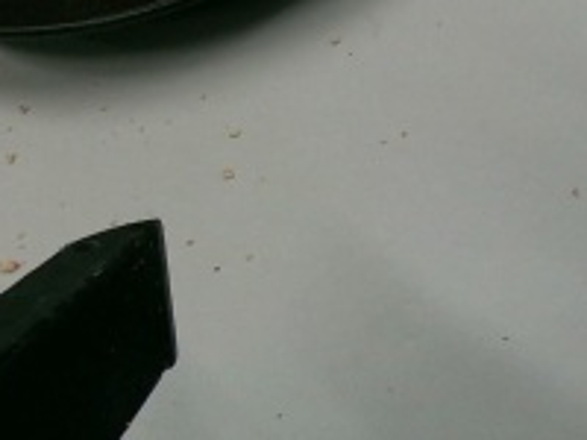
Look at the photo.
**What's the range from the camera to point (535, 288)?**
approximately 12.2cm

**For this image, determine the depth of point (186, 218).**
approximately 16.0cm

**Based on this photo, what's the distance between point (57, 330) and point (95, 271)?**
approximately 0.9cm

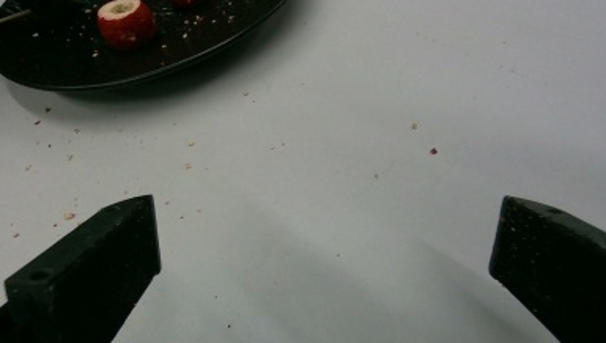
**What's the range from the camera to point (502, 261)?**
approximately 8.4cm

**For this image, determine the depth of point (115, 181).**
approximately 15.4cm

**Based on this photo, what's the distance between point (502, 261) and point (166, 188)?**
approximately 12.8cm

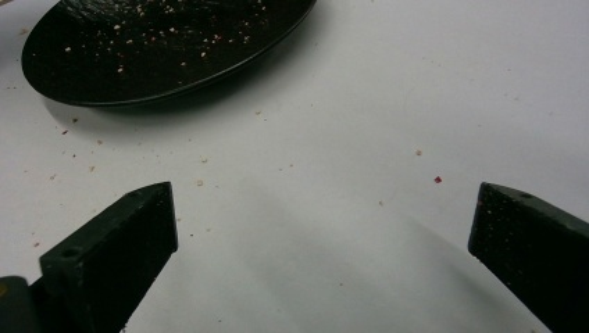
**What's the range from the camera to point (142, 171)?**
approximately 15.4cm

**For this image, determine the depth of point (143, 247).**
approximately 7.2cm

**Based on this photo, what's the distance between point (564, 233) and point (524, 100)?**
approximately 10.9cm

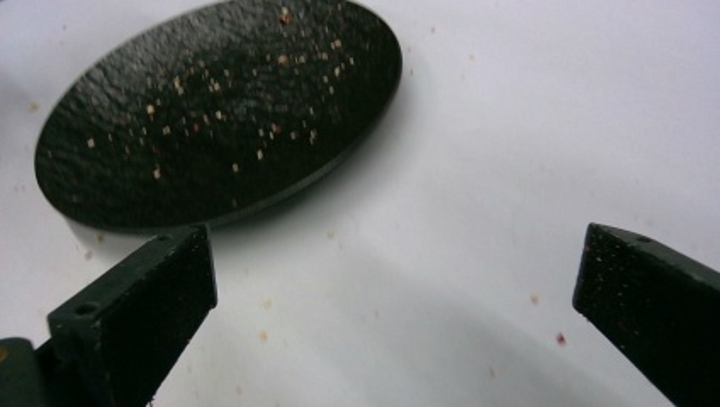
**What's the range from the camera to point (258, 202)?**
approximately 15.3cm

**For this image, determine the depth of point (184, 239).**
approximately 7.8cm

**Based on this photo, what's the distance between point (184, 239) and point (484, 136)?**
approximately 15.5cm

